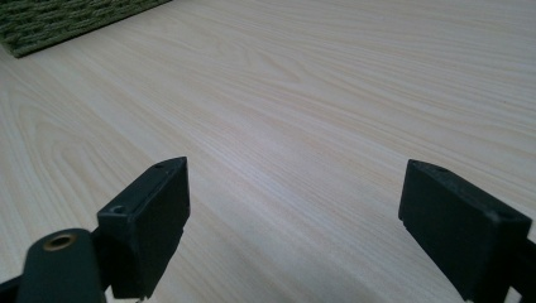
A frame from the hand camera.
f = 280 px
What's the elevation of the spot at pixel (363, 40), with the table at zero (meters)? 0.000
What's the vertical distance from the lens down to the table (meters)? 0.134
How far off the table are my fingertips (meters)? 0.046
